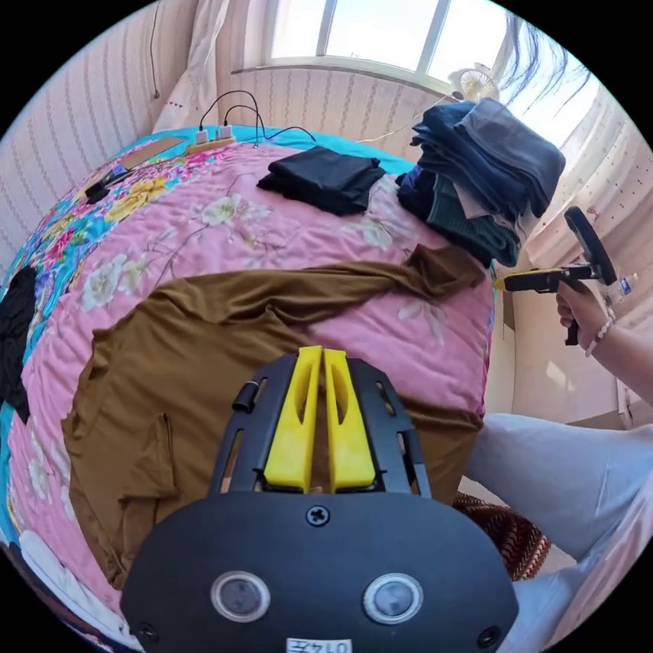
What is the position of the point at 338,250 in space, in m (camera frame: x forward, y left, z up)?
(0.371, -0.021, 0.136)

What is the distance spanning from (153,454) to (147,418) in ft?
0.161

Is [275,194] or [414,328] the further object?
[275,194]

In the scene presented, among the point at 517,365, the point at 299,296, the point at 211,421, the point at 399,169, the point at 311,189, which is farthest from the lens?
the point at 517,365

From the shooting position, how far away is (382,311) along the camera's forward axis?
32.0 cm

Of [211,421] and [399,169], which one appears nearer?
[211,421]

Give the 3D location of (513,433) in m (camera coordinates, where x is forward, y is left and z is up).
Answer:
(0.310, -0.395, -0.213)

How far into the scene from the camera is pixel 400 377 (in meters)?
0.278

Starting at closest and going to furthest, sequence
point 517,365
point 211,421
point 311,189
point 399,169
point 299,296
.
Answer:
point 211,421 → point 299,296 → point 311,189 → point 399,169 → point 517,365

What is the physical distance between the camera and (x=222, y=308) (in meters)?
0.292

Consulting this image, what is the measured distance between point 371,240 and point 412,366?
0.836 ft

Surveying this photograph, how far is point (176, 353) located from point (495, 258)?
0.664 metres

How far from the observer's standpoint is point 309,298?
0.996 feet

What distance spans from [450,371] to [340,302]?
0.655 ft

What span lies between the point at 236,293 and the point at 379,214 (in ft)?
1.174

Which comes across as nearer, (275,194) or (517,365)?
(275,194)

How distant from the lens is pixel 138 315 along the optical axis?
0.882 ft

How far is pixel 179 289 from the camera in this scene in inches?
11.60

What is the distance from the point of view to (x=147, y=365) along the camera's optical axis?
24.2 cm

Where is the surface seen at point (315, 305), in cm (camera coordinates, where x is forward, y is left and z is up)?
(30.1, 1.5, 2.9)

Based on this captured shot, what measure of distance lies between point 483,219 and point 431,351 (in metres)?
0.335

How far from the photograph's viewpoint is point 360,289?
326 mm

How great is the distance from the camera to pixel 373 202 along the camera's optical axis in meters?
0.471
